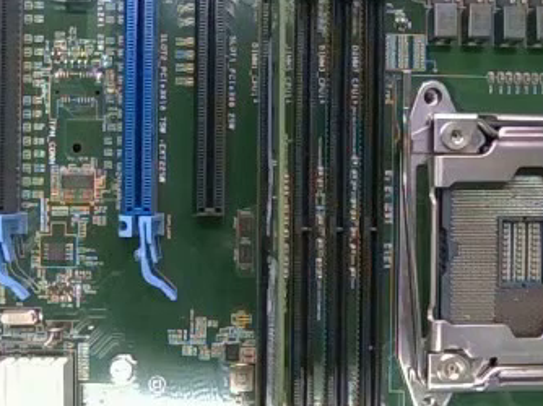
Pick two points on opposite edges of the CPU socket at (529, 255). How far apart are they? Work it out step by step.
Physical span ≈ 8.4 cm
Endpoints: (529, 116), (529, 388)
Span in the image = 388 - 116 = 272 px
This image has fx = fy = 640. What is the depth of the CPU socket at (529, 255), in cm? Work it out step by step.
Depth = focal length · physical span / span in the image = 640 · 8.4 / 272 = 19.8 cm
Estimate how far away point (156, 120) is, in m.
0.195
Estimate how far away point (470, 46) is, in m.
0.199
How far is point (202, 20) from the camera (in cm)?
19.3
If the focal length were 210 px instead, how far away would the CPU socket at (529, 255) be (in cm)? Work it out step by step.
Depth = focal length · physical span / span in the image = 210 · 8.4 / 272 = 6.5 cm
